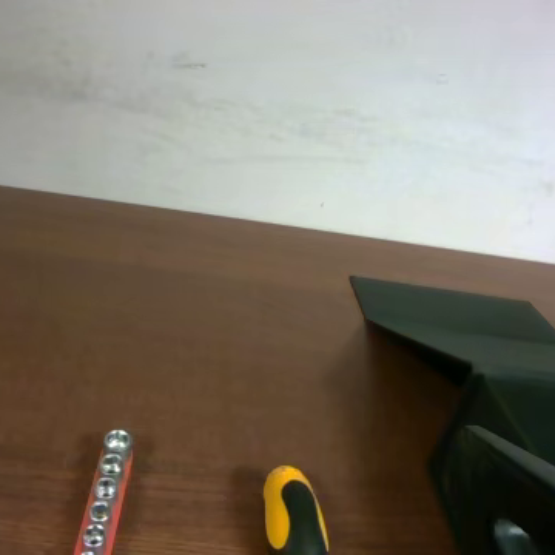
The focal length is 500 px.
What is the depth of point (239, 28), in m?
0.530
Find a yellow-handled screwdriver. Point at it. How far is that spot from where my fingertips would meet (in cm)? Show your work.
Where the fingertips would meet: pixel (211, 455), depth ≈ 9.5 cm
Yellow-handled screwdriver: pixel (295, 517), depth ≈ 24.3 cm
Ahead = object depth - fingertip depth = 24.3 - 9.5 = 14.8 cm
Right of the fingertips ≈ 3.9 cm
Down from the fingertips ≈ 8.2 cm
Straight-line distance = sqrt(ahead^2 + right^2 + down^2) = sqrt(14.8^2 + 3.9^2 + 8.2^2) = 17.4 cm
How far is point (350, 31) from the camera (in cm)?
53.0
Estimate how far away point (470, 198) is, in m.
0.618
